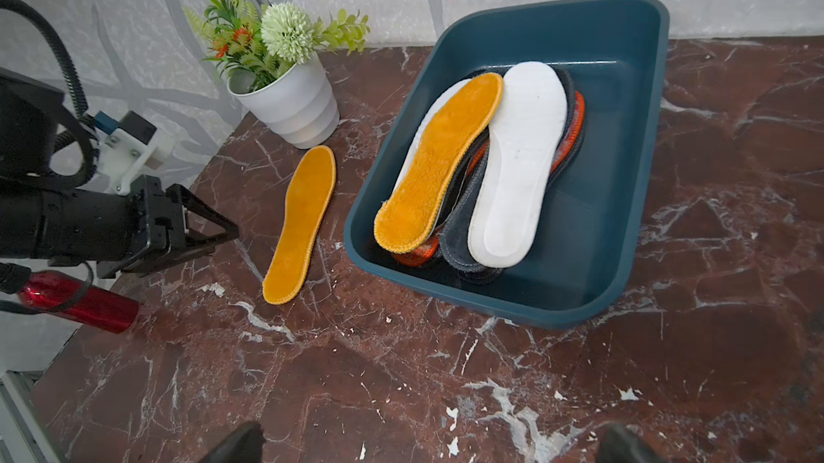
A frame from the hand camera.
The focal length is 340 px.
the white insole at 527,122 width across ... 6.0 centimetres
